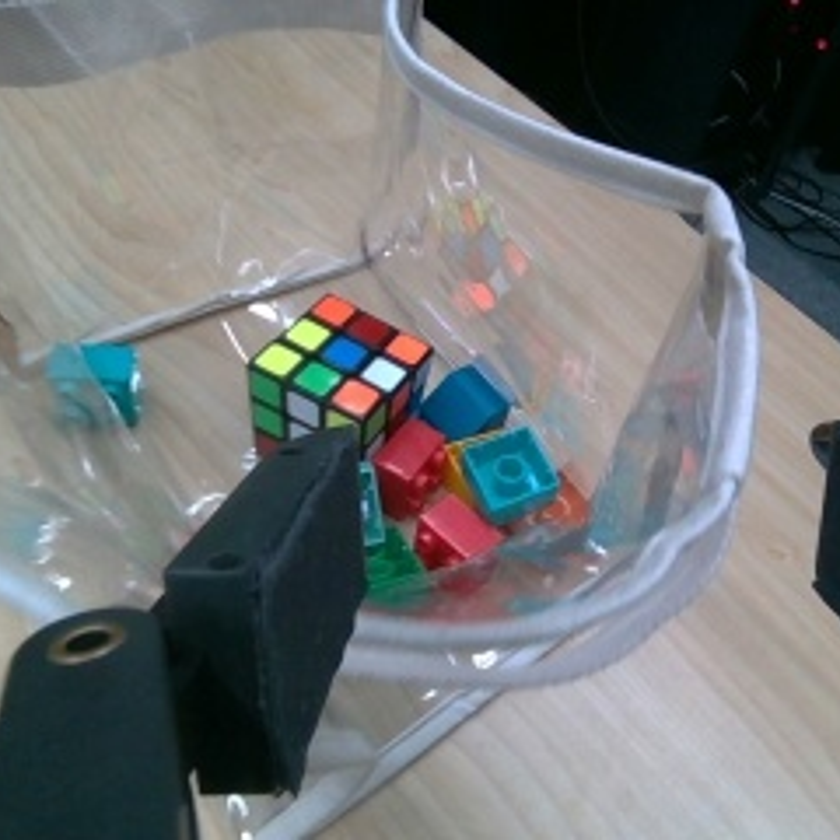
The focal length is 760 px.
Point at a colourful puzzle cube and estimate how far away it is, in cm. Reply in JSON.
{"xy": [341, 372], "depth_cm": 31.2}
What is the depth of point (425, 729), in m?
0.282
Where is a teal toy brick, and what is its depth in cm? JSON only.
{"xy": [509, 474], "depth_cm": 32.1}
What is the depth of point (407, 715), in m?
0.287
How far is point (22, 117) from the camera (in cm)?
46.6
